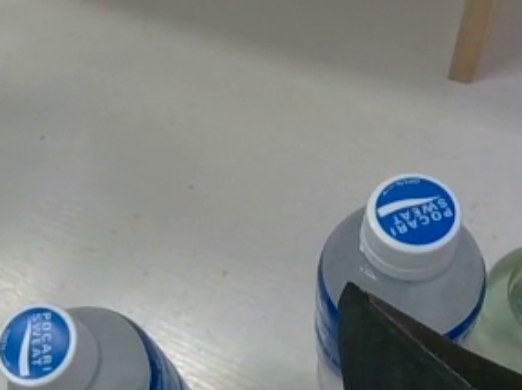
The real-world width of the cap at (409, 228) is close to 1.1in.
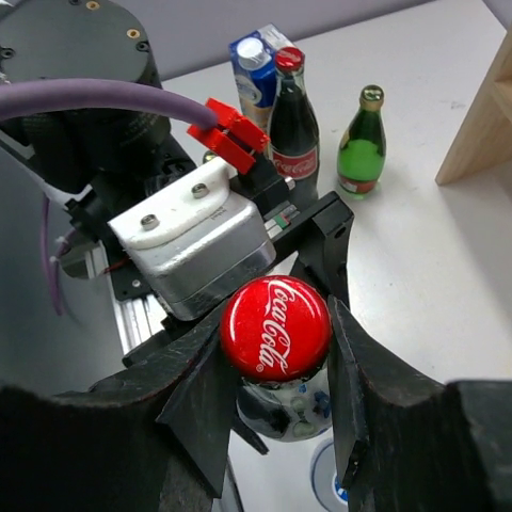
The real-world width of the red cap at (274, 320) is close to 1.1in.
